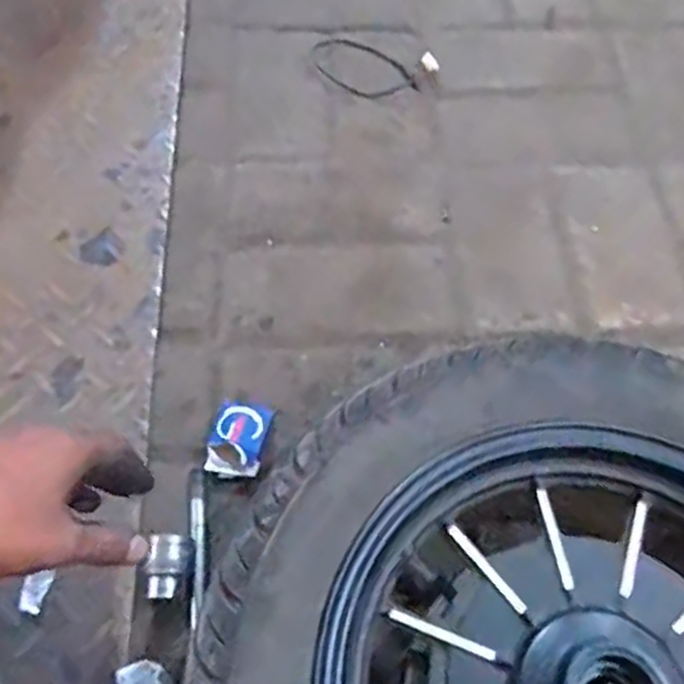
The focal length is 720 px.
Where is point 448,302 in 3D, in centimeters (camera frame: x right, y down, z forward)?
(9.4, -3.5, 63.3)

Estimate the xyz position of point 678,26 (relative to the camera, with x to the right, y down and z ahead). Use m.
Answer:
(0.380, -0.356, 0.813)

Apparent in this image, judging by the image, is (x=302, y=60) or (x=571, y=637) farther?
(x=302, y=60)

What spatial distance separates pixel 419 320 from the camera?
2.042 ft

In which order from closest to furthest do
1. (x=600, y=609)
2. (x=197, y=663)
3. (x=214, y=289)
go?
(x=197, y=663)
(x=600, y=609)
(x=214, y=289)

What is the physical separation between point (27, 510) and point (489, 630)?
0.912 feet

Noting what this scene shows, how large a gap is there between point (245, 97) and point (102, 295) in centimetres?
29.0

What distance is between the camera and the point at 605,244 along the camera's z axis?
0.670 meters

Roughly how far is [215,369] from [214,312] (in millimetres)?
56

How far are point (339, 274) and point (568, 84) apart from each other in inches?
13.88

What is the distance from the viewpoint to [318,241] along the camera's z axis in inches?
26.70

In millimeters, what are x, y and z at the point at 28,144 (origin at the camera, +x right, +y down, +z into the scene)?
(-322, -203, 739)

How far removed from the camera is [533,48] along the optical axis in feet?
2.627

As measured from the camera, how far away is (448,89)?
78.3 centimetres

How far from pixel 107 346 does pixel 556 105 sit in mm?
525

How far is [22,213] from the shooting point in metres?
0.682

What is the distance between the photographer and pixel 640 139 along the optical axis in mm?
749

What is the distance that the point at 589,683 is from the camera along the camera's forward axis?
1.339 ft

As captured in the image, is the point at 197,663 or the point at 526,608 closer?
the point at 197,663

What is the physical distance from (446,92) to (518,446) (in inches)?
18.23

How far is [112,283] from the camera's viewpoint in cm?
62.9

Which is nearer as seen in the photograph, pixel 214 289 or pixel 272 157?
pixel 214 289

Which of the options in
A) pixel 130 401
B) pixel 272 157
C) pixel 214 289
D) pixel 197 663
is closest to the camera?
pixel 197 663
